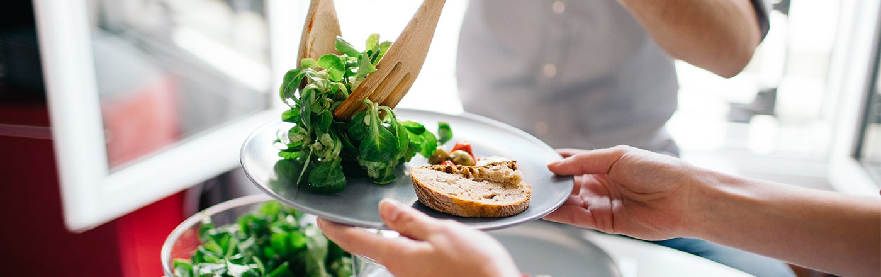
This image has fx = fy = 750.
max dimension of the slice of bread seen at (473, 189)	9.5cm
the gray plate seen at (402, 188) span	26.5cm
measured distance the slice of bread seen at (473, 189) to the gray plate seen at (402, 188)	5.9cm
